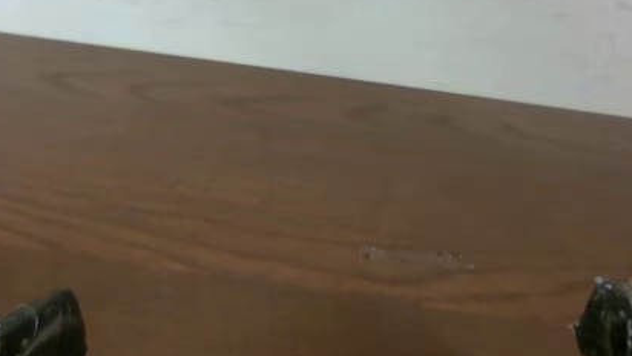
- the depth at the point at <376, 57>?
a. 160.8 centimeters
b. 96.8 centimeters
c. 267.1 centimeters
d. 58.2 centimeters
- d. 58.2 centimeters
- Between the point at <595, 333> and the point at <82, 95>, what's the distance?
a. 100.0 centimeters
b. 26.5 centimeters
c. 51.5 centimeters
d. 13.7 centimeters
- c. 51.5 centimeters
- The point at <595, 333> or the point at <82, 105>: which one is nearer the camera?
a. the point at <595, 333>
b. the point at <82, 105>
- a. the point at <595, 333>
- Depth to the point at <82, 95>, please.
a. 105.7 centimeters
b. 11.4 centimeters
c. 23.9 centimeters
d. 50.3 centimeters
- d. 50.3 centimeters
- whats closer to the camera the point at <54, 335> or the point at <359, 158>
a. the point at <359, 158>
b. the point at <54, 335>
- b. the point at <54, 335>
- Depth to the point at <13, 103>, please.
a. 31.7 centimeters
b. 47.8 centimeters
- b. 47.8 centimeters
